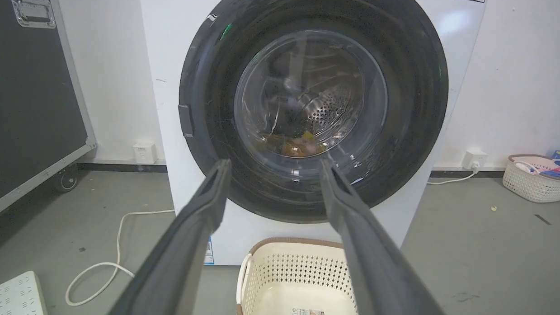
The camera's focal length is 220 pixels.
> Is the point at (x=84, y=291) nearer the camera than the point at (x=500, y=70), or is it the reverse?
point at (x=84, y=291)
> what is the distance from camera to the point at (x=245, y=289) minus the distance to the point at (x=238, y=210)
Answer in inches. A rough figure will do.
-3
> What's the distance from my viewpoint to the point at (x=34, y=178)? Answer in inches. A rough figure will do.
29
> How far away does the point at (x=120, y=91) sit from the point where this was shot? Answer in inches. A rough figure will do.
37
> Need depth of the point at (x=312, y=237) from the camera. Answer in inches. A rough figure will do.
23
